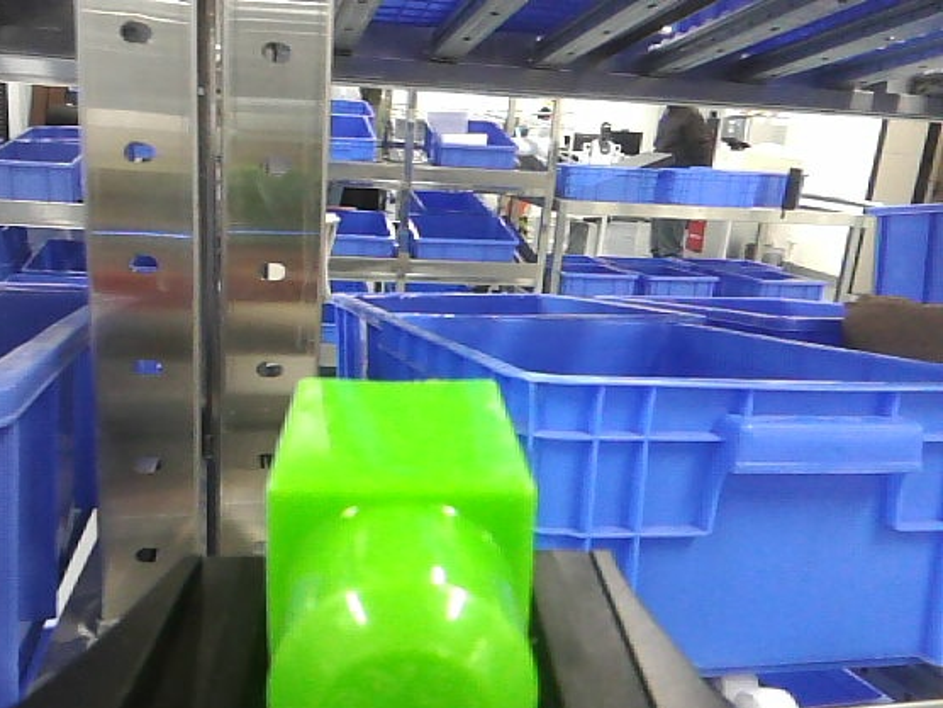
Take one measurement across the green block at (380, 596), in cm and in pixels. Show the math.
Actual size ~ 2.8 cm
Edges: (267, 596), (531, 596)
Apparent size = 531 - 267 = 264 px
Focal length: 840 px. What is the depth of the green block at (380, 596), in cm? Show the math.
Distance = focal length * actual size / apparent size = 840 * 2.8 / 264 = 8.9 cm
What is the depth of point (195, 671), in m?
0.095
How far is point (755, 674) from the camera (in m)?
0.457
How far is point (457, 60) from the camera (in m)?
1.142
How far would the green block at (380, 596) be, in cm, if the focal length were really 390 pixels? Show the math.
Distance = focal length * actual size / apparent size = 390 * 2.8 / 264 = 4.1 cm
